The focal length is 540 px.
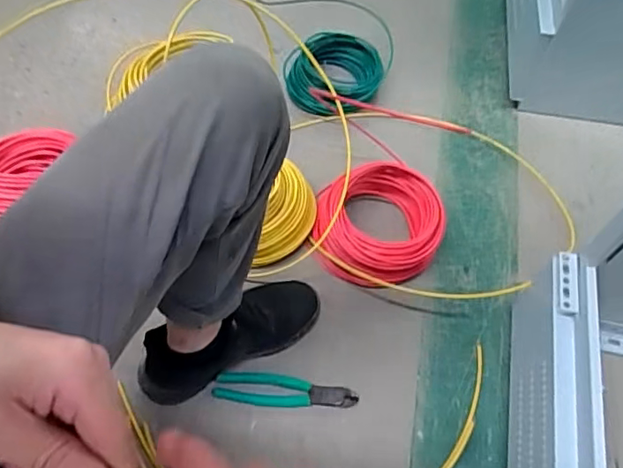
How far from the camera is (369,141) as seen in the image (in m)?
0.980

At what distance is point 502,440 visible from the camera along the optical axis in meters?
0.769

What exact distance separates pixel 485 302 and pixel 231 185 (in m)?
0.581

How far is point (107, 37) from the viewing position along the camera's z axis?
1.064 meters

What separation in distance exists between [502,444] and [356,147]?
1.776ft

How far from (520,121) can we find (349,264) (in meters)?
0.491

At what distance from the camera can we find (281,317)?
789 mm

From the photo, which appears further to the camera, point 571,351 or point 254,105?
point 571,351

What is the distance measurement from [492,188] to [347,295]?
34.2cm

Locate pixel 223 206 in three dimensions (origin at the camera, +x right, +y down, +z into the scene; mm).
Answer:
(-72, -23, 442)

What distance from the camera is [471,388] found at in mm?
806

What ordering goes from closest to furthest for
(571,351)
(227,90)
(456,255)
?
1. (227,90)
2. (571,351)
3. (456,255)

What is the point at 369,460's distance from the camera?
74.0 centimetres

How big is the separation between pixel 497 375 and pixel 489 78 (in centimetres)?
62.6

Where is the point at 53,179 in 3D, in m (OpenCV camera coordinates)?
(-0.199, -0.042, 0.418)

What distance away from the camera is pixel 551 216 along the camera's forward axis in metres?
0.929

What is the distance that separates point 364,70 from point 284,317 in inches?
20.41

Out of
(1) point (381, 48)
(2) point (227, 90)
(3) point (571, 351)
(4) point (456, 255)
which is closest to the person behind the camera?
(2) point (227, 90)

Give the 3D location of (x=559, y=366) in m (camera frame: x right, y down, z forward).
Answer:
(0.307, 0.163, 0.670)

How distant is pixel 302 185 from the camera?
2.905ft

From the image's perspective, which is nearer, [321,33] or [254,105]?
[254,105]

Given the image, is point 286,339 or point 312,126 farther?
point 312,126

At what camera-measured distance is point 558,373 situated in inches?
26.36
